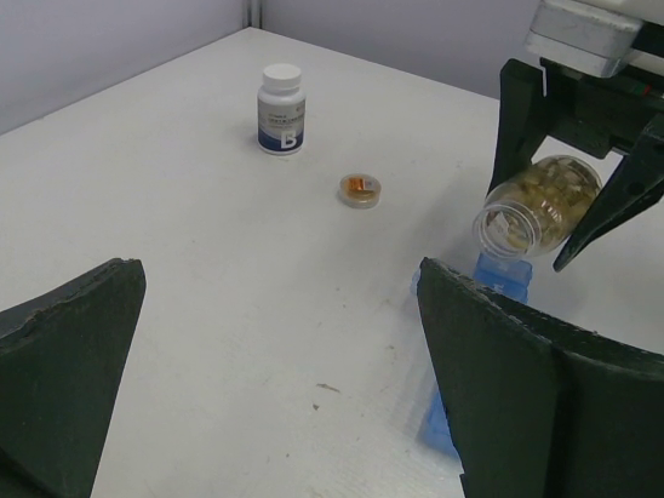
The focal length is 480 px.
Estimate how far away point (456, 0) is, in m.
0.64
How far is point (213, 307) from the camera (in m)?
0.36
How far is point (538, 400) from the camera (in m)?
0.08
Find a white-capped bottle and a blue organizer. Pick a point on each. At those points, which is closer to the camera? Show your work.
White-capped bottle: pixel (281, 108), depth ≈ 48.3 cm
Blue organizer: pixel (504, 278), depth ≈ 36.1 cm
Comparison: 36.1 < 48.3
Closer to the camera: blue organizer
